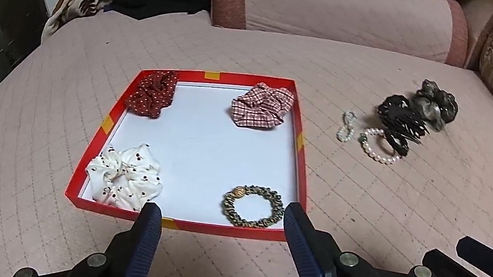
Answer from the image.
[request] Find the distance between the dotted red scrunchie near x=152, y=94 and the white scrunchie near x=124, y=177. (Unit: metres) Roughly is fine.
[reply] Estimated: 0.14 metres.
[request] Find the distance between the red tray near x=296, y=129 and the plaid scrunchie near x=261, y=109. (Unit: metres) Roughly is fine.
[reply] Estimated: 0.06 metres.
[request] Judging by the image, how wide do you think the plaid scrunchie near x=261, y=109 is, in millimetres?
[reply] Maybe 86 millimetres.
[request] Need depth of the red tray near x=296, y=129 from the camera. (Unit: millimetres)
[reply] Its depth is about 345 millimetres.
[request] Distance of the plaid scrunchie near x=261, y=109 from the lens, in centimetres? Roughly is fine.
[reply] Its depth is about 36 centimetres.
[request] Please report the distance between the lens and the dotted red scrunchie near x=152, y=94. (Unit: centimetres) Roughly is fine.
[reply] That's 36 centimetres.
